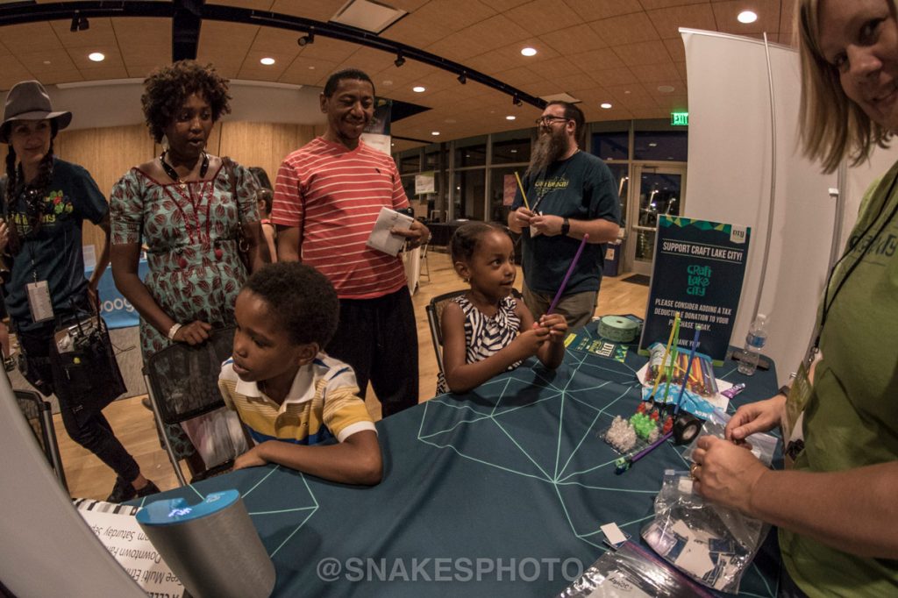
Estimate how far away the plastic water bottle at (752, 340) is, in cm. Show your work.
Edges: (764, 314), (744, 374)
Actual size ≈ 23.0 cm
Size in pixels = √((764 − 744)² + (374 − 314)²) = 63 px
Focal length ≈ 400 px
Distance from the camera = focal length × actual size ÷ size in pixels = 400 × 23.0 ÷ 63 = 146.0 cm
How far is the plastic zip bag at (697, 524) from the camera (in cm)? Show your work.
Edges: (654, 501), (749, 565)
Actual size ≈ 18.8 cm
Size in pixels = √((749 − 654)² + (565 − 501)²) = 115 px
Distance from the camera = focal length × actual size ÷ size in pixels = 400 × 18.8 ÷ 115 = 65.4 cm
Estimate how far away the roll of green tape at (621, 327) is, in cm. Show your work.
Edges: (597, 327), (640, 331)
Actual size ≈ 17.9 cm
Size in pixels = √((640 − 597)² + (331 − 327)²) = 43 px
Distance from the camera = focal length × actual size ÷ size in pixels = 400 × 17.9 ÷ 43 = 166.5 cm
